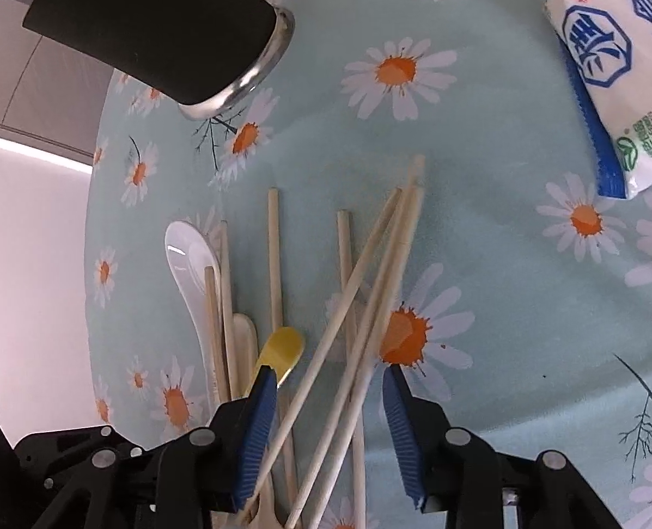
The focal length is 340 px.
[request] Does the spot at (104, 232) lie farther from the camera than the spot at (288, 15)? (Y/N)
[reply] Y.
[request] distance from camera to the spot at (161, 199) (cm)? Tell me briefly.
[reply] The camera depth at the spot at (161, 199) is 23.3 centimetres.
[request] Let me know the depth of the spot at (214, 122). Measure in cm. Use a full sentence.
[reply] The spot at (214, 122) appears at a camera distance of 21.7 centimetres.
[request] At what distance from the camera does the spot at (91, 497) appear (cm)? Tell me briefly.
[reply] The spot at (91, 497) is at a depth of 4.5 centimetres.
[request] With the spot at (269, 489) as zero, what's the depth of the spot at (131, 431) (cm)? Use a full sentence.
[reply] The range offset of the spot at (131, 431) beyond the spot at (269, 489) is 7.5 centimetres.
